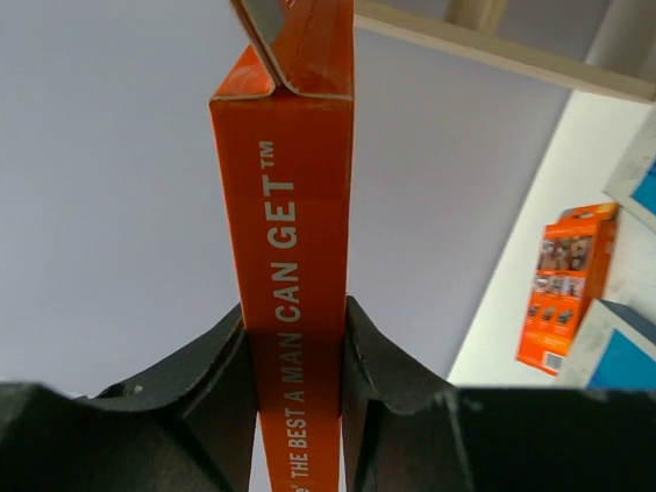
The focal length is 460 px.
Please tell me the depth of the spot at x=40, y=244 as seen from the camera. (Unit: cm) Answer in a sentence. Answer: Its depth is about 72.2 cm.
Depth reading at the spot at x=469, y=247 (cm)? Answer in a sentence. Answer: The camera is 73.2 cm from the spot at x=469, y=247.
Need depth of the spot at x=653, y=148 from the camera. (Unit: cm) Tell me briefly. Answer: 42.0 cm from the camera.
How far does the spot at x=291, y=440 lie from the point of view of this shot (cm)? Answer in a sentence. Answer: It's 13.8 cm away.
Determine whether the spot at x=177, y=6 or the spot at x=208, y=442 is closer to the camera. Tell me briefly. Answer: Closer: the spot at x=208, y=442
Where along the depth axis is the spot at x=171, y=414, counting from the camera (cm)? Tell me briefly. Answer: 5.1 cm, roughly.
